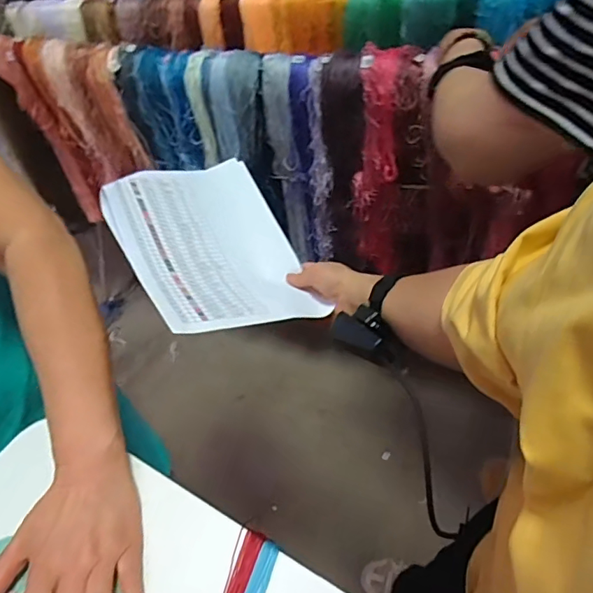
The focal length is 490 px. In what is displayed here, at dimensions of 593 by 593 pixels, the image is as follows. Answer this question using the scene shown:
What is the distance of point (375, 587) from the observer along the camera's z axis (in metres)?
1.15

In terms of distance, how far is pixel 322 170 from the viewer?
108.1 cm

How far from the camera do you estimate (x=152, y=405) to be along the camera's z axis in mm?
2024

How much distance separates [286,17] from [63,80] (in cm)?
60.8

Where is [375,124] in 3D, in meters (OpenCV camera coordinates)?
(0.153, -0.332, 0.951)

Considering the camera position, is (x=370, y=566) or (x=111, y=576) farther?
(x=370, y=566)

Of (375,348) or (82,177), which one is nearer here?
(375,348)

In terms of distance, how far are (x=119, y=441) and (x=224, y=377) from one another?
1.67 metres

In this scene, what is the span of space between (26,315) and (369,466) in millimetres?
1187

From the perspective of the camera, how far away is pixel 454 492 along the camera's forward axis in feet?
4.62

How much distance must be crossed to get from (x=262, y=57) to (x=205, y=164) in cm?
32.0

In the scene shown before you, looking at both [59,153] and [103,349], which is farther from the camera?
[59,153]

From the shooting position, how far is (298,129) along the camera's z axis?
1.04 metres

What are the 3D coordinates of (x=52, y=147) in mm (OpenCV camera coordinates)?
(-804, -490, 1629)

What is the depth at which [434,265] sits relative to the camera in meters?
1.14

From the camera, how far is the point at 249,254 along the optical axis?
0.65 meters

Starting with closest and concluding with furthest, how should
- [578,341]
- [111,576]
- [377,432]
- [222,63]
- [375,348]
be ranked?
[578,341] → [111,576] → [375,348] → [222,63] → [377,432]

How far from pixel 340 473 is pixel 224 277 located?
100.9cm

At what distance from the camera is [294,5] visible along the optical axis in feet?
3.64

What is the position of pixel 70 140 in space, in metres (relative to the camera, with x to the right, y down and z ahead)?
(-0.661, -0.458, 1.448)

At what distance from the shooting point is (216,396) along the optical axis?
210.2cm

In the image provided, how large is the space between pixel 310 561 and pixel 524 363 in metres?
1.19

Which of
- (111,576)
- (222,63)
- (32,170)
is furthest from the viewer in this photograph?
(32,170)
